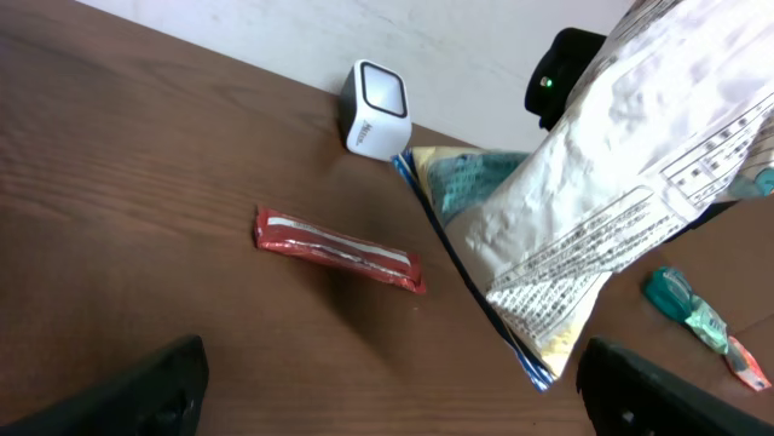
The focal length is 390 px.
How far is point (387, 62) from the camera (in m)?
0.62
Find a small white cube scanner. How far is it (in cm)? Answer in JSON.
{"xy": [376, 112], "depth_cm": 51.4}
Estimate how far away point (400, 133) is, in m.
0.54
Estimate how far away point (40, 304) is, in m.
0.23
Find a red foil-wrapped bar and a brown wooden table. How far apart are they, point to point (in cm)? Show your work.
Red foil-wrapped bar: at (340, 247), depth ≈ 39.2 cm
Brown wooden table: at (134, 206), depth ≈ 31.4 cm
Gap in the image plane ≈ 16.1 cm
Depth gap = 39.2 - 31.4 = 7.8 cm
Distance = √(gap in the image plane² + depth gap²) = √(16.1² + 7.8²) = 17.9 cm
